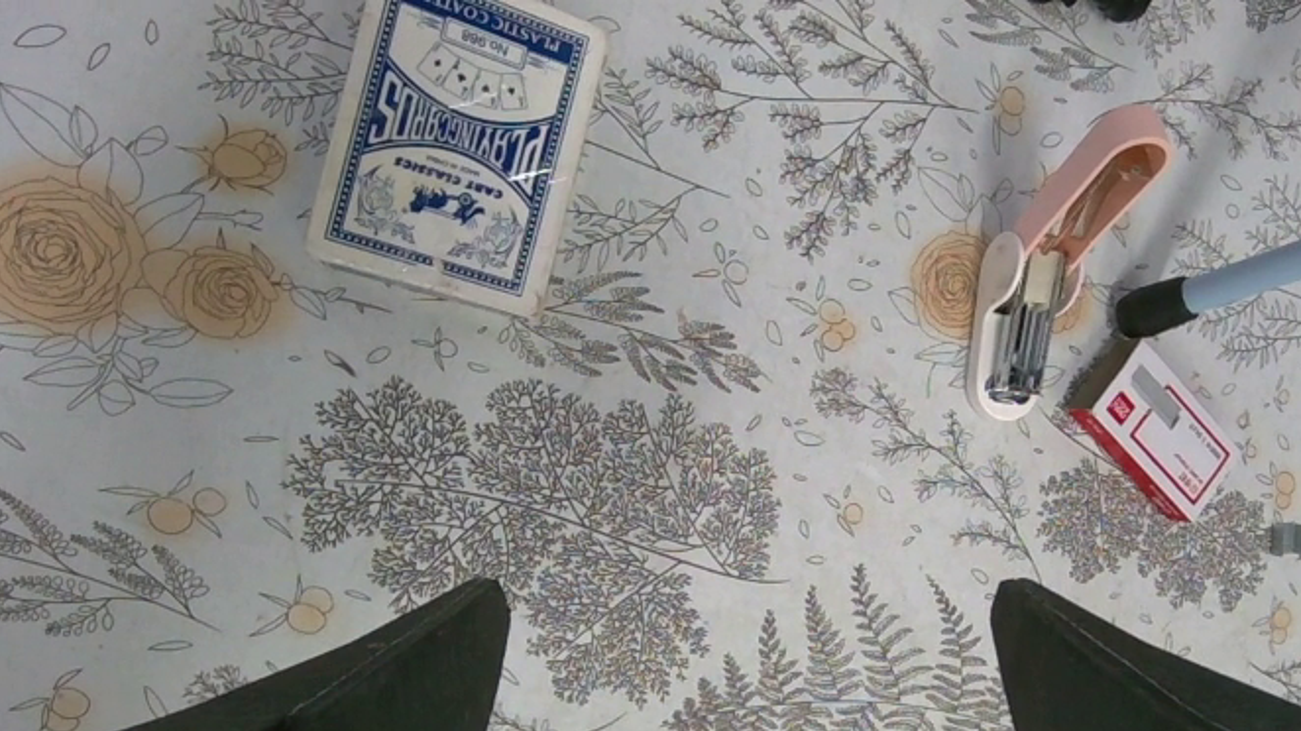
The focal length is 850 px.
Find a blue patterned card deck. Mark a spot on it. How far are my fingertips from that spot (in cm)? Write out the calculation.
Where the fingertips would meet: pixel (754, 587), depth ≈ 14.9 cm
Blue patterned card deck: pixel (476, 69), depth ≈ 24.1 cm
Forward = object depth - fingertip depth = 24.1 - 14.9 = 9.2 cm
Right of the fingertips ≈ -8.1 cm
Down from the fingertips ≈ -13.7 cm
Distance = √(forward² + right² + down²) = √(9.2² + (-8.1)² + (-13.7)²) = 18.4 cm
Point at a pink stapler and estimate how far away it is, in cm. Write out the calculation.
Location: (1089, 191)
Edges: (971, 397), (1132, 107)
Size in pixels = √((1132 - 971)² + (397 - 107)²) = 332 px
Actual size ≈ 10.6 cm
Depth = focal length × actual size / size in pixels = 850 × 10.6 / 332 = 27.1 cm
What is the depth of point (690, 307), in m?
0.284
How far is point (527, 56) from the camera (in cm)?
24.5
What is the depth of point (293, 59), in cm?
24.5
